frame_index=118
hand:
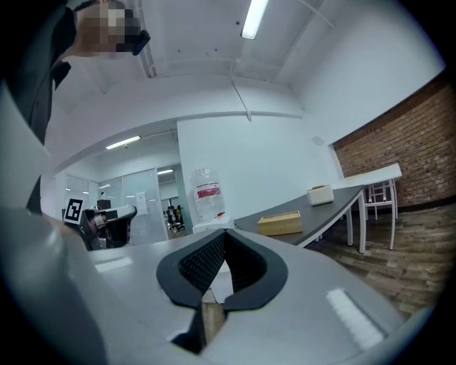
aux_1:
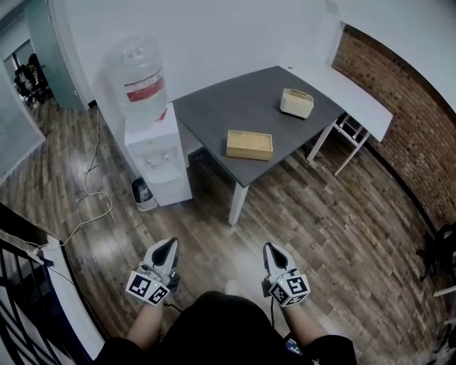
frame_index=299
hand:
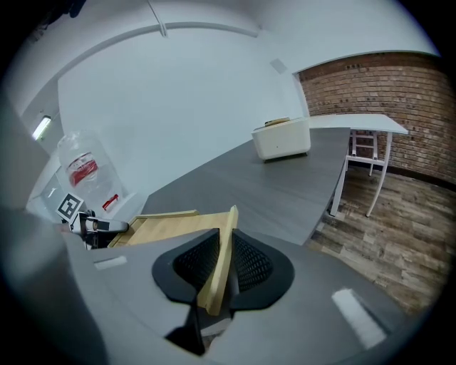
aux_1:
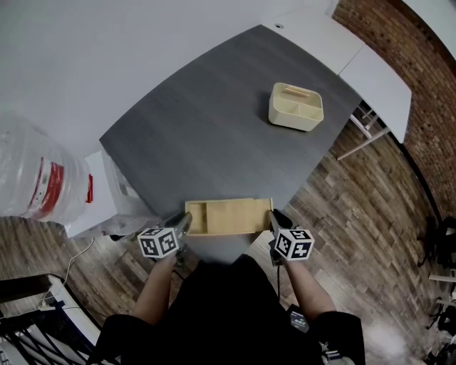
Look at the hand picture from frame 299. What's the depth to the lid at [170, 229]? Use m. Roughly 0.15 m
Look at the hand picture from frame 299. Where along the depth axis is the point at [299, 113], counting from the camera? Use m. Roughly 1.18 m
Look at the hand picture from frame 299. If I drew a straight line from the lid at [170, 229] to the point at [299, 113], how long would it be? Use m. Roughly 1.79 m
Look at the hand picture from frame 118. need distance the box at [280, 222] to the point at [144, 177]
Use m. Roughly 3.64 m
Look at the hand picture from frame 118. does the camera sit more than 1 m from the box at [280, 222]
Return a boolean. False
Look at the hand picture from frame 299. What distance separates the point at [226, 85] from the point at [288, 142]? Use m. Roughly 0.86 m
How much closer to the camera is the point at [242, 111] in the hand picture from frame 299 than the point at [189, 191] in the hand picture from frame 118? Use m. 0.21 m
